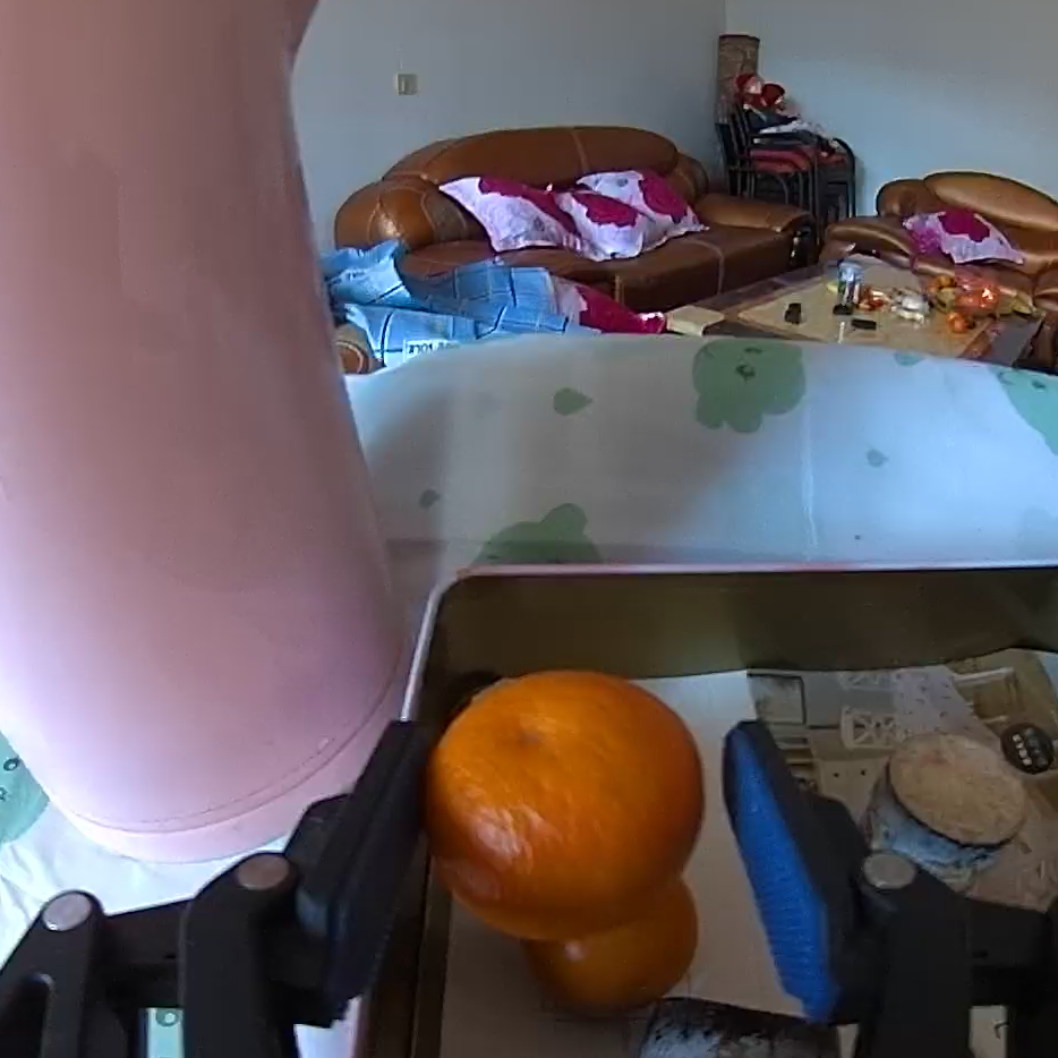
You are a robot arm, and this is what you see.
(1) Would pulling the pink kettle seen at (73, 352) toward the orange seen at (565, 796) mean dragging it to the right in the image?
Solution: yes
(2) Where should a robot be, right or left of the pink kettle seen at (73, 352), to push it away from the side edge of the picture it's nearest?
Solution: left
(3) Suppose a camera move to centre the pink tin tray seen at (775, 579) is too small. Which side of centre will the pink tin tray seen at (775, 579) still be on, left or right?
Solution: right
